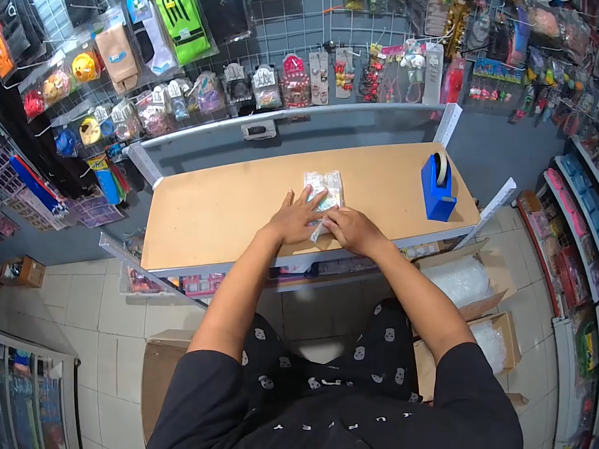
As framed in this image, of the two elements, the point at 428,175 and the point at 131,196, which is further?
the point at 131,196

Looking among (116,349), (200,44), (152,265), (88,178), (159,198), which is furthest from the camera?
(116,349)

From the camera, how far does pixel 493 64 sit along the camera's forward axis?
1.730ft

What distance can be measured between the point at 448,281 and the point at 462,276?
6.6cm

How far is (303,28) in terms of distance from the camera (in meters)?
0.504

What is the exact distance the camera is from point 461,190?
1.954 feet

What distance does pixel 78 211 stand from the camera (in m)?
0.897

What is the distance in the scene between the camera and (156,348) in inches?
28.72

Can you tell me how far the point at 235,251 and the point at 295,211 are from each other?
16.0 centimetres

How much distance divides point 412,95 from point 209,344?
33.81 inches

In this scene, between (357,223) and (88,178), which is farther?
(88,178)

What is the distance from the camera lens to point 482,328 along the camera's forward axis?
28.48 inches

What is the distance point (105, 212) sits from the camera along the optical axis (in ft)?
3.231

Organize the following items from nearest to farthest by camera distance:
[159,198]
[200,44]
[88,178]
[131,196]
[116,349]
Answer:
[200,44], [159,198], [88,178], [131,196], [116,349]

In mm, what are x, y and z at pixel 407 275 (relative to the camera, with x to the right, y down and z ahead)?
(201, 94, 441)

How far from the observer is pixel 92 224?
99.6 cm

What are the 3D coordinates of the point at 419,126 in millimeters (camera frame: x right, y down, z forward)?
(429, -344, 787)

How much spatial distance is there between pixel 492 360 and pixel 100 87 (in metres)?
1.538

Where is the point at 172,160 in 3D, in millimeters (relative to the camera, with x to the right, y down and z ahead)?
(-474, -242, 857)

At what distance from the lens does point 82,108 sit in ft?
1.732

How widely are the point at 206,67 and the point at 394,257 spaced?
65.2cm

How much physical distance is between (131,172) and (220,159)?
1.125ft
